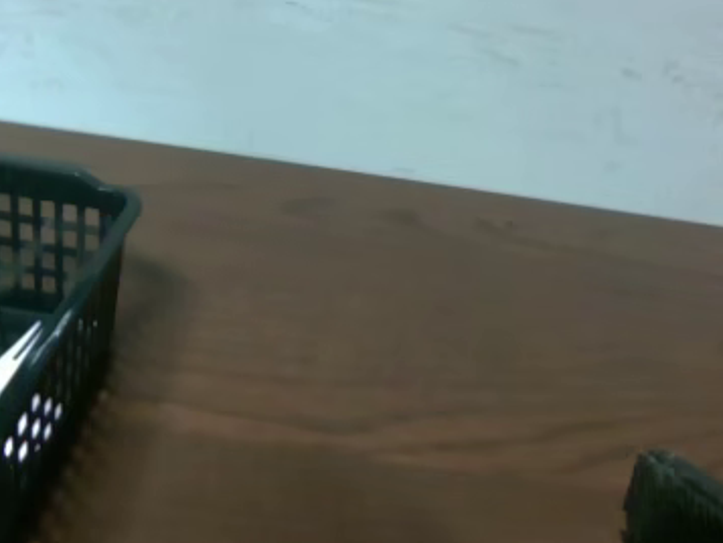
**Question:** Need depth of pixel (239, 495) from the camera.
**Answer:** The camera is 0.295 m from pixel (239, 495).

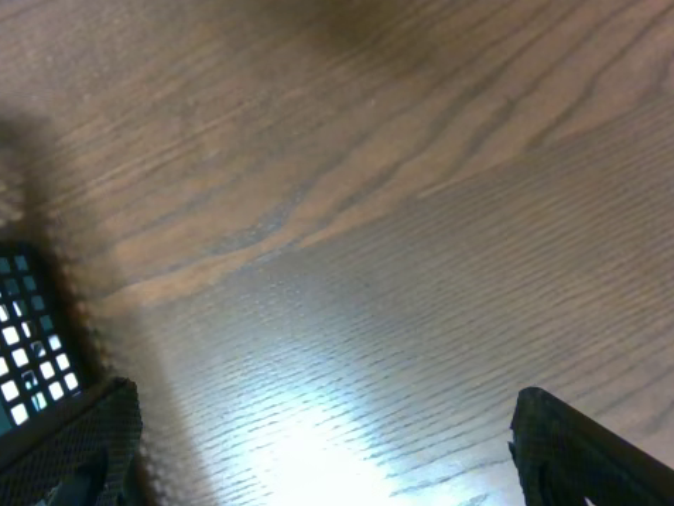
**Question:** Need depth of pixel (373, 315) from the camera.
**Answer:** The camera is 0.273 m from pixel (373, 315).

